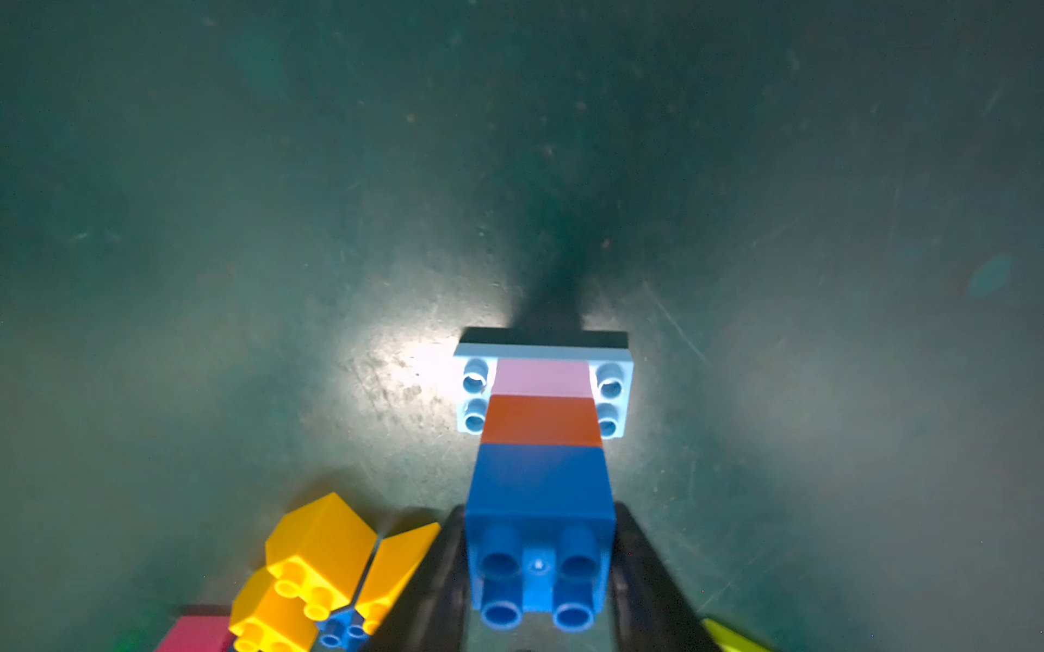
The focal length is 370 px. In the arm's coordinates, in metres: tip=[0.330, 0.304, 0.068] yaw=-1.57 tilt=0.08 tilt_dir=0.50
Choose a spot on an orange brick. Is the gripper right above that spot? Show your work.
Orange brick: at (523, 419)
Where the gripper would land: (528, 530)
Error right in the picture: about -0.002 m
Error up in the picture: about 0.020 m
Picture right, in the arm's axes = (cos(yaw), sin(yaw)) = (cos(-1.57), sin(-1.57)) = (0.001, -1.000)
Picture up, in the arm's axes = (-sin(yaw), cos(yaw)) = (1.000, 0.001)
Move = error right * picture right + error up * picture up = -0.002 * (0.001, -1.000) + 0.020 * (1.000, 0.001) = (0.020, 0.002) m
New position = tip + move = (0.330, 0.304) + (0.020, 0.002) = (0.350, 0.306) m
Length of the move = sqrt(0.020^2 + 0.002^2) = 0.02010 m
Lined up (within 0.02 m)? 0.02010 >= 0.02, so no
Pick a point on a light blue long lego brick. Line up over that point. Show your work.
Light blue long lego brick: at (610, 363)
Where the gripper would land: (528, 530)
Error right in the picture: about 0.027 m
Error up in the picture: about 0.022 m
Picture right, in the arm's axes = (cos(yaw), sin(yaw)) = (cos(-1.57), sin(-1.57)) = (0.001, -1.000)
Picture up, in the arm's axes = (-sin(yaw), cos(yaw)) = (1.000, 0.001)
Move = error right * picture right + error up * picture up = 0.027 * (0.001, -1.000) + 0.022 * (1.000, 0.001) = (0.022, -0.027) m
New position = tip + move = (0.330, 0.304) + (0.022, -0.027) = (0.352, 0.277) m
Length of the move = sqrt(0.022^2 + (-0.027)^2) = 0.035 m
Lined up to begin with (within 0.02 m)? 0.035 >= 0.02, so no
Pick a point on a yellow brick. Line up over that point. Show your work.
Yellow brick: at (321, 541)
Where the gripper would land: (528, 530)
Error right in the picture: about -0.089 m
Error up in the picture: about -0.057 m
Picture right, in the arm's axes = (cos(yaw), sin(yaw)) = (cos(-1.57), sin(-1.57)) = (0.001, -1.000)
Picture up, in the arm's axes = (-sin(yaw), cos(yaw)) = (1.000, 0.001)
Move = error right * picture right + error up * picture up = -0.089 * (0.001, -1.000) + (-0.057) * (1.000, 0.001) = (-0.057, 0.089) m
New position = tip + move = (0.330, 0.304) + (-0.057, 0.089) = (0.273, 0.393) m
Length of the move = sqrt((-0.057)^2 + 0.089^2) = 0.106 m
Lined up to begin with (within 0.02 m)? 0.106 >= 0.02, so no
